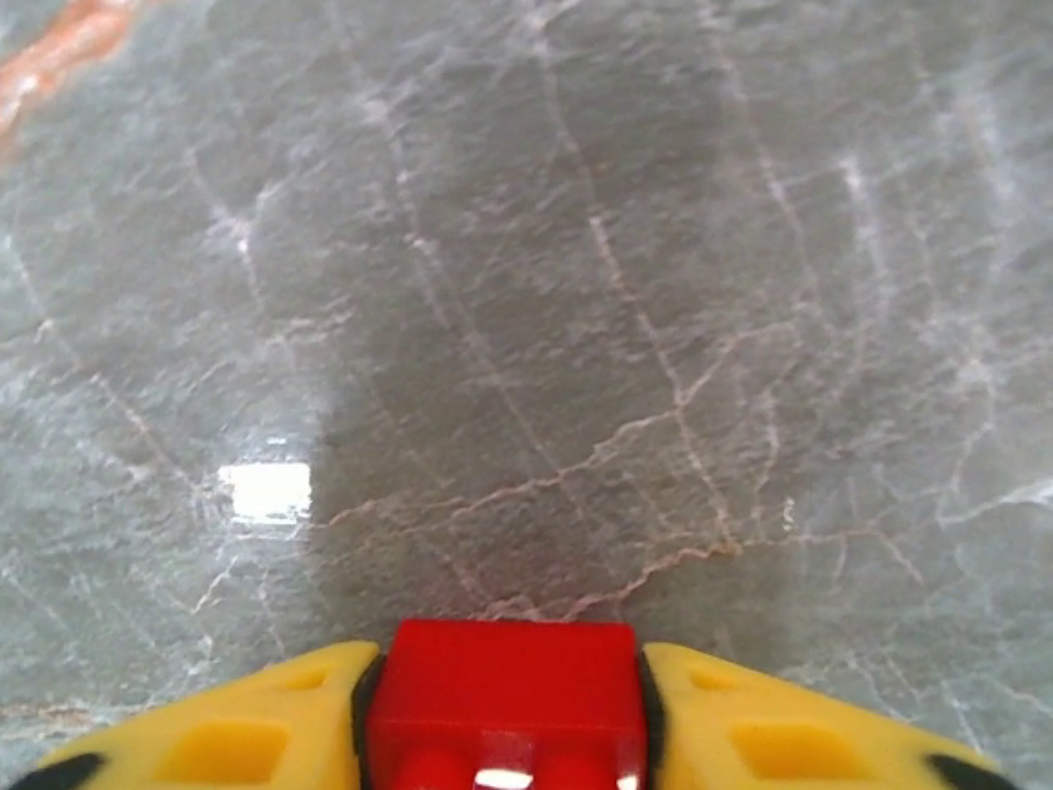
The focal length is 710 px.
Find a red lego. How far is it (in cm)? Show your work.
Position in the image: (506, 725)
Edges: (366, 736), (644, 736)
Apparent size = 644 - 366 = 278 px
Physical size ≈ 3.0 cm
Distance from the camera = focal length × physical size / apparent size = 710 × 3.0 / 278 = 7.7 cm
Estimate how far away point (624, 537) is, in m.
0.09
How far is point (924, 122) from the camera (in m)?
0.07
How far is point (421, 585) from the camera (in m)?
0.10
